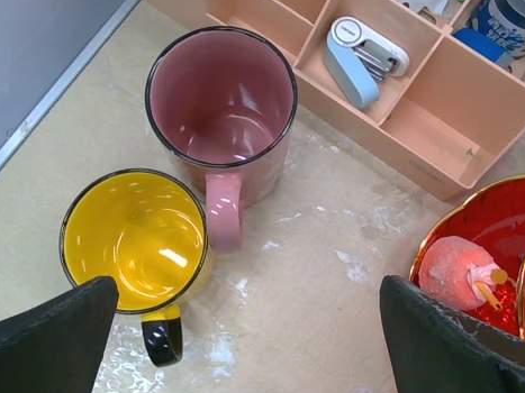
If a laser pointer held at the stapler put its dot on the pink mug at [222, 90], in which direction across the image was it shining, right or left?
left
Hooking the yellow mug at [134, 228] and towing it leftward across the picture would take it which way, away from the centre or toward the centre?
away from the centre
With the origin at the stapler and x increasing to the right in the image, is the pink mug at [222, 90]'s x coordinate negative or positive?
negative
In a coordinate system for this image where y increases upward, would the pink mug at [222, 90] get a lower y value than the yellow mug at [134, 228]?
no
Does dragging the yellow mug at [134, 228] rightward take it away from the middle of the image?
no
